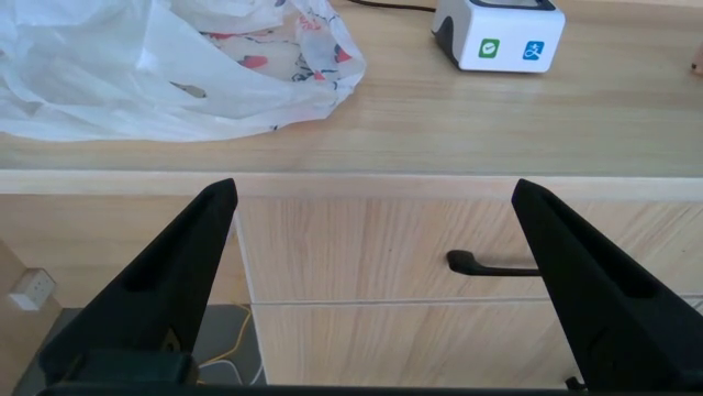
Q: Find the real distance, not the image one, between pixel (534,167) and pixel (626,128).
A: My estimate is 12.3 centimetres.
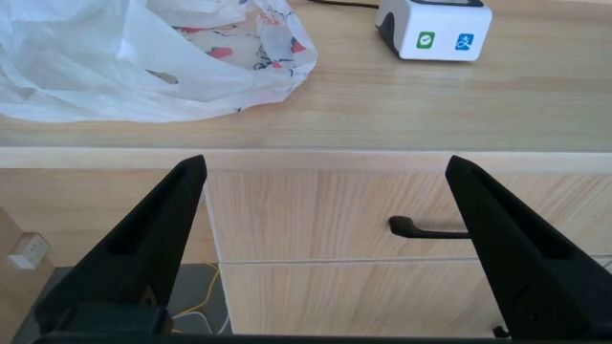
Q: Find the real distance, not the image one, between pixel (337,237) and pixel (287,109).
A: My estimate is 12.9 centimetres.
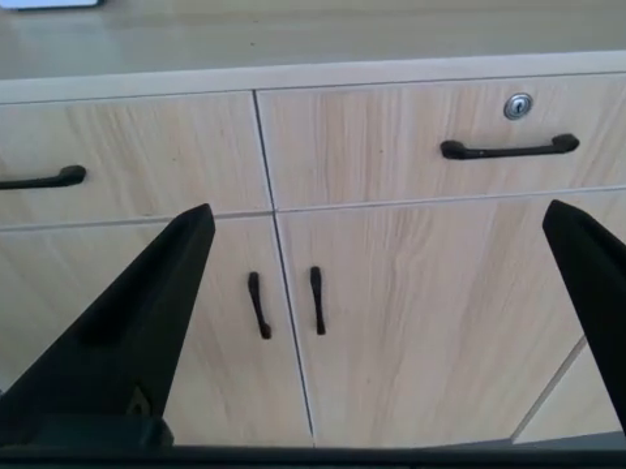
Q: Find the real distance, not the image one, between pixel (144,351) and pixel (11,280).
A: My estimate is 51.9 centimetres.
